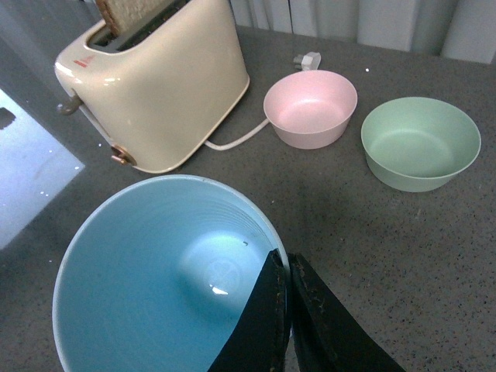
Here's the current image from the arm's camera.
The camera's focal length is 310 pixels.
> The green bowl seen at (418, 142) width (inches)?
Around 4.6 in, I'd say.
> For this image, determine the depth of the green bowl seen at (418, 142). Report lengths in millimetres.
Approximately 370 mm.
